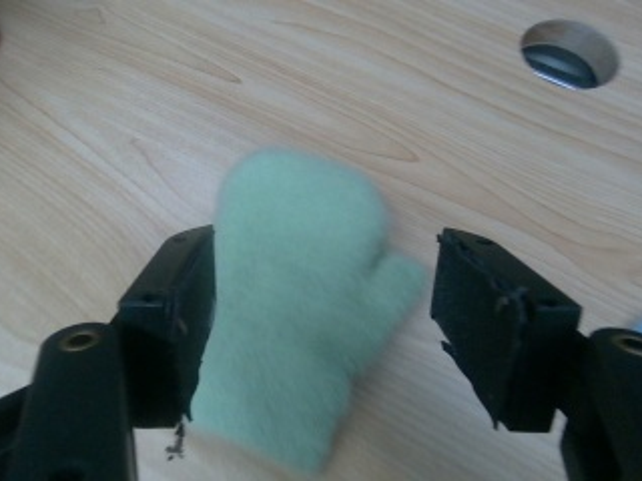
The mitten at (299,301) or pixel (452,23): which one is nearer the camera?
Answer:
The mitten at (299,301)
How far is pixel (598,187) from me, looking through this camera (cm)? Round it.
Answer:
21 centimeters
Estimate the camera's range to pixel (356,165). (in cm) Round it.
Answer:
21 centimeters
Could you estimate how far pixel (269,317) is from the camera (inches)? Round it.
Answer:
6 inches
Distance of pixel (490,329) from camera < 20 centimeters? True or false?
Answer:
True
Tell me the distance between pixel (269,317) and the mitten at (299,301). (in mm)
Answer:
12 millimeters
